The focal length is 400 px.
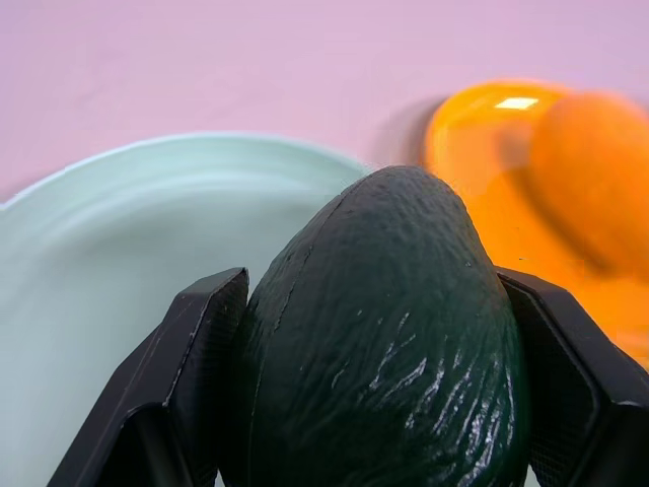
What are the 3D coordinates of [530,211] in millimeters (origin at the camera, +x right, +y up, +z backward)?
(110, 18, -211)

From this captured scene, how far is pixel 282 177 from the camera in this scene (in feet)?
0.586

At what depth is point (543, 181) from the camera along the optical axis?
198 mm

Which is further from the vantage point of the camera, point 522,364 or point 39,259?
point 39,259

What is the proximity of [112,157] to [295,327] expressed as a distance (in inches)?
5.14

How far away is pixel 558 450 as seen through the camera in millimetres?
63

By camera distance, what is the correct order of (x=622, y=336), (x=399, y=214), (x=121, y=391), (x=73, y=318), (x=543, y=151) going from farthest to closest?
(x=543, y=151) > (x=622, y=336) > (x=73, y=318) > (x=399, y=214) > (x=121, y=391)

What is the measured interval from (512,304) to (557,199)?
0.451 feet

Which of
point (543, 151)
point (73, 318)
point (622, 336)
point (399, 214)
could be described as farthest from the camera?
point (543, 151)

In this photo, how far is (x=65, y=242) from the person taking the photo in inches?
5.77

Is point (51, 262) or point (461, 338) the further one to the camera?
point (51, 262)

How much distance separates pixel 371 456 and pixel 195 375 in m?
0.030

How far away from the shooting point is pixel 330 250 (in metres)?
0.073

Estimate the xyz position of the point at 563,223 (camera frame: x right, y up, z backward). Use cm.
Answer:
(12.1, 1.1, -20.1)

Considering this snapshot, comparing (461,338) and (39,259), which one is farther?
(39,259)

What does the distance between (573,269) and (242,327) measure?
0.597 feet

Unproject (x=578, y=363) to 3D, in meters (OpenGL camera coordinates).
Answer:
(0.039, -0.018, -0.061)

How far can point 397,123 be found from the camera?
0.233m

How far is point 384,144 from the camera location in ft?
0.724

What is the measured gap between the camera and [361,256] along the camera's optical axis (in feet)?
0.230

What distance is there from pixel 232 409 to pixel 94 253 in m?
0.112

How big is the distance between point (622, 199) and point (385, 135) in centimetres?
11.7

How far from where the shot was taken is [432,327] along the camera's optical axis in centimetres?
6.2
